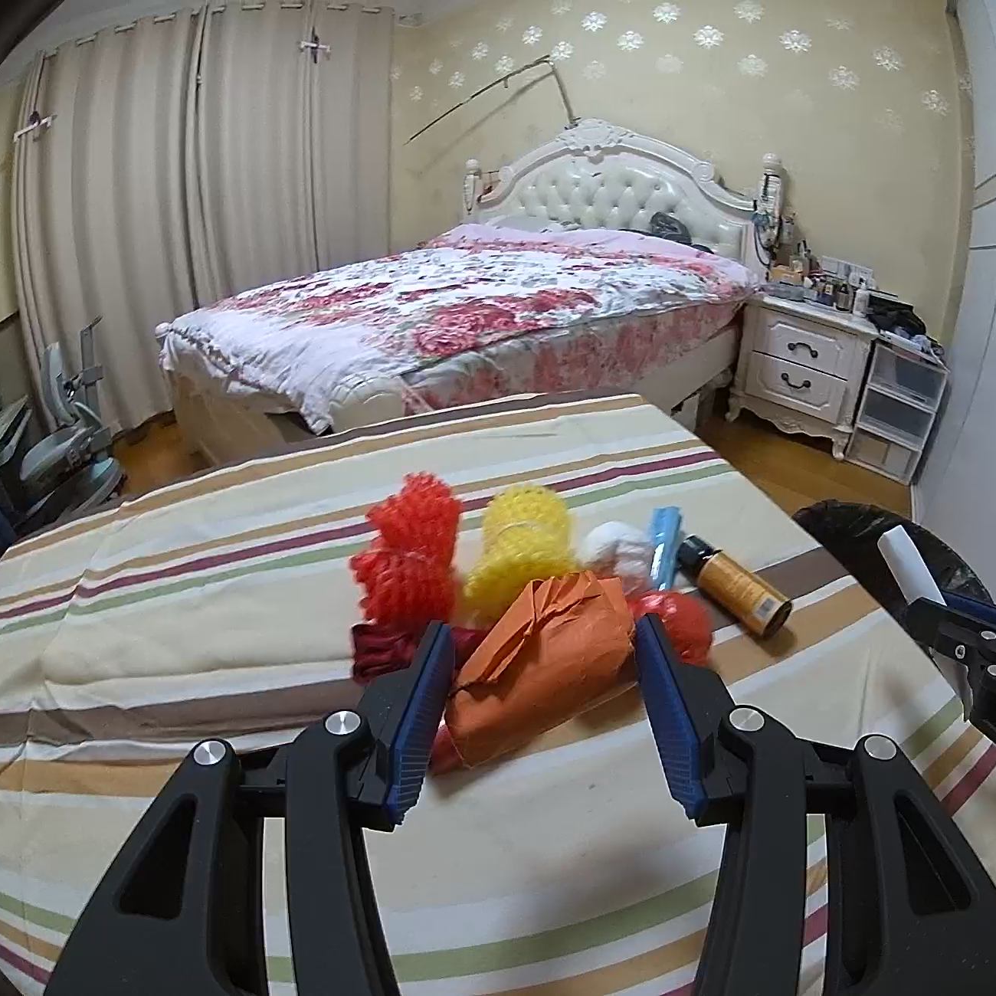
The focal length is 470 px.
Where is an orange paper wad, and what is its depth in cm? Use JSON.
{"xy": [559, 648], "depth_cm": 10.6}
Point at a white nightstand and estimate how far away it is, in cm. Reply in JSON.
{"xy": [802, 361], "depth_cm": 154.9}
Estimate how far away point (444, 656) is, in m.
0.107
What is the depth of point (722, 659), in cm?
21.5
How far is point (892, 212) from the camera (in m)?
1.283
